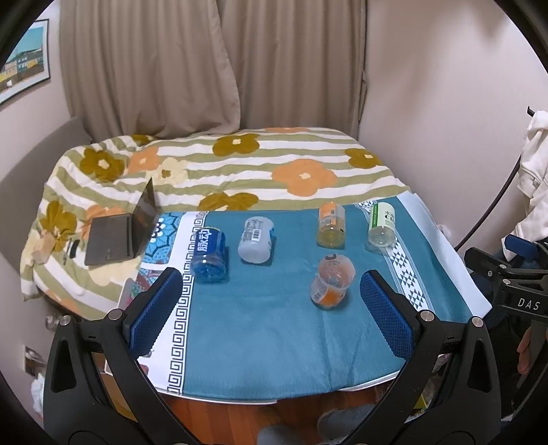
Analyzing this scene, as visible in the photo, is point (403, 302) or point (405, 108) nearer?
point (403, 302)

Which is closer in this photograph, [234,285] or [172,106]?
[234,285]

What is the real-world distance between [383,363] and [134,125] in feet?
5.77

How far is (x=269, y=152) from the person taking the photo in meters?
1.04

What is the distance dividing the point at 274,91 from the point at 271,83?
2.34 inches

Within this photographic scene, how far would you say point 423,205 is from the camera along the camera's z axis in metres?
0.47

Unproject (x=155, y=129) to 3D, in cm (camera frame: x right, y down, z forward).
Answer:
(-89.2, -68.2, 129.1)

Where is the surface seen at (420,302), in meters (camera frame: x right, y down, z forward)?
(0.288, 0.164, 0.323)

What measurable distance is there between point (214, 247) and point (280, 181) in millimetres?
596

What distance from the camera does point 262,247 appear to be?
0.37m

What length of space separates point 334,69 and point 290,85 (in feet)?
1.16

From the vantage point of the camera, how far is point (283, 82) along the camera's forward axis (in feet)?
3.90

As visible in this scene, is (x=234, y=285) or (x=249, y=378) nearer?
(x=249, y=378)

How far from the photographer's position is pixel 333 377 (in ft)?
0.81

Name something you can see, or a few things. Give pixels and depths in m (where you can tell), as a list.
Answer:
- green-labelled clear cup [381,228]
- teal cloth [274,335]: 0.303 m
- open laptop [119,235]: 0.670 m
- yellow-orange cup [331,224]: 0.397 m
- blue cup [209,254]: 0.341 m
- flowered quilt [239,171]: 0.943 m

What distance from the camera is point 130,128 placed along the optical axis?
1.16m

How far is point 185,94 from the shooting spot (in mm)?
1092

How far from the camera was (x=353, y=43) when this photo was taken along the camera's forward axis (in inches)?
38.81
